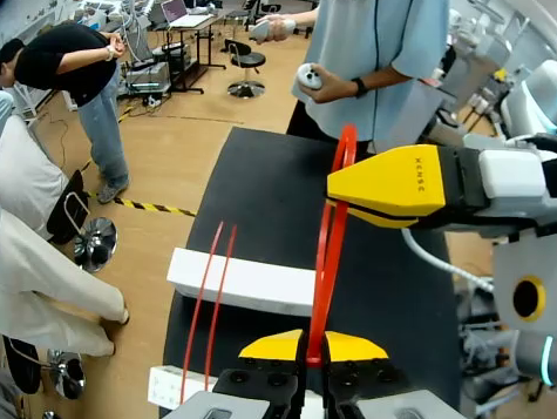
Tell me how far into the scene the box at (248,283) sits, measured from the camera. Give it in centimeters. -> Somewhere near 39.4 cm.
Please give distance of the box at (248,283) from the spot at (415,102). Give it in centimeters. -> That's roughly 171.8 cm.
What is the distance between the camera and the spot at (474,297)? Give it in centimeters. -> The depth is 93.1 cm.
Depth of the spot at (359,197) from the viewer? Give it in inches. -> Roughly 3.8 in from the viewpoint.
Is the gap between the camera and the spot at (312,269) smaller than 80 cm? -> yes
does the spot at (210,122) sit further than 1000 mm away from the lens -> yes
